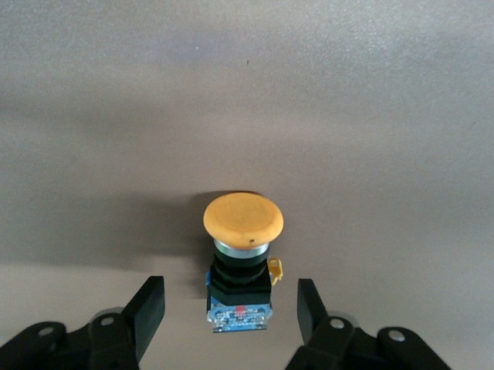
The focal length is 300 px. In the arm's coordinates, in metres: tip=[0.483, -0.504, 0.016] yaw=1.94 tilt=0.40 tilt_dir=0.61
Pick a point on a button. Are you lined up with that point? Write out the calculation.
Button: pixel (241, 263)
Where the gripper would land: (230, 301)
Error right in the image ≈ 0.006 m
Error up in the image ≈ 0.035 m
Image right, in the arm's axes = (cos(yaw), sin(yaw)) = (cos(1.94), sin(1.94)) = (-0.361, 0.933)
Image up, in the arm's axes = (-sin(yaw), cos(yaw)) = (-0.933, -0.361)
Move = error right · image right + error up · image up = 0.006 · (-0.361, 0.933) + 0.035 · (-0.933, -0.361) = (-0.035, -0.007) m
Goal = tip + move = (0.483, -0.504) + (-0.035, -0.007) = (0.448, -0.511) m
Distance to move = √((-0.035)² + (-0.007)²) = 0.036 m
Lined up (within 0.02 m)? 0.036 ≥ 0.02, so no
